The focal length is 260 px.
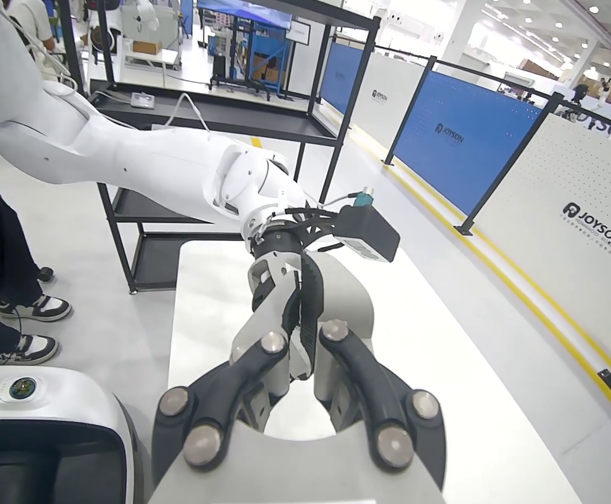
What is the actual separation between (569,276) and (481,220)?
19.73 inches

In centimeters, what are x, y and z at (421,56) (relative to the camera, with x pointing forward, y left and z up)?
(163.1, -76.4, 129.6)

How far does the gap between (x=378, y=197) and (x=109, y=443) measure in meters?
1.632

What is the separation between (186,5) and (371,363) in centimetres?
339.3

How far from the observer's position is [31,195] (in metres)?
1.092

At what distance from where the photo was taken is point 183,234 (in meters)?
1.142

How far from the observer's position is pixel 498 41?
325.3 centimetres

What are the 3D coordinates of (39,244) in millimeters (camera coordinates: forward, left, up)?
(951, 983, 28)

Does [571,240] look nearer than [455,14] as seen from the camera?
Yes

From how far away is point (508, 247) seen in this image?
1395mm

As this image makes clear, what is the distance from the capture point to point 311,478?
0.053m

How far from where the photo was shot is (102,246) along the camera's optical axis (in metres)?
1.041

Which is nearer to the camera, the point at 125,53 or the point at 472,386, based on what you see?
the point at 472,386

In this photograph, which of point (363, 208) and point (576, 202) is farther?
point (576, 202)

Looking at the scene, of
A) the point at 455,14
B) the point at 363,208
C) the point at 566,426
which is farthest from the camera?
the point at 455,14

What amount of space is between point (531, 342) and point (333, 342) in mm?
1586

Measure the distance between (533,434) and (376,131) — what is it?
200.0 centimetres

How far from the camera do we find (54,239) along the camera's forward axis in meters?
0.987

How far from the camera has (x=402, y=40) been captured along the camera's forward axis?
318.0 cm

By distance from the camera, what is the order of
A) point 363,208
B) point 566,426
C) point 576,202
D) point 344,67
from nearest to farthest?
point 363,208 < point 566,426 < point 576,202 < point 344,67

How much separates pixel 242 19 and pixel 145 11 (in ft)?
2.324

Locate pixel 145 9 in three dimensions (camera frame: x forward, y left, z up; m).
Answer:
(1.314, 0.871, 1.306)

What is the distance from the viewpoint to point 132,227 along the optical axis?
1.121 m
